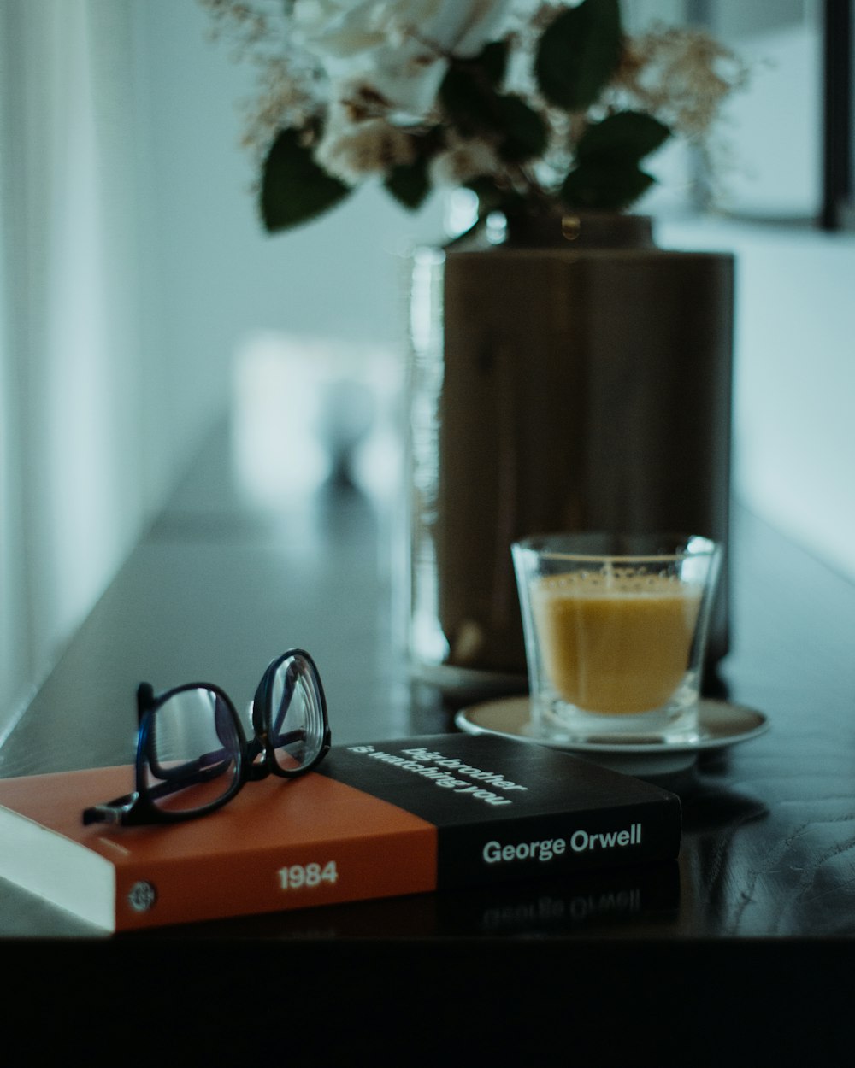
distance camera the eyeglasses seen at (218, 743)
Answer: 76 centimeters.
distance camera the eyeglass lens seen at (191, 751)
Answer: 75 centimeters.
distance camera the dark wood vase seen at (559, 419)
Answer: 102 centimeters.
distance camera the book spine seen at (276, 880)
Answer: 71 centimeters.
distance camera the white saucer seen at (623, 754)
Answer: 90 centimeters.
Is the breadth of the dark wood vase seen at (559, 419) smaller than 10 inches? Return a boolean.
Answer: True
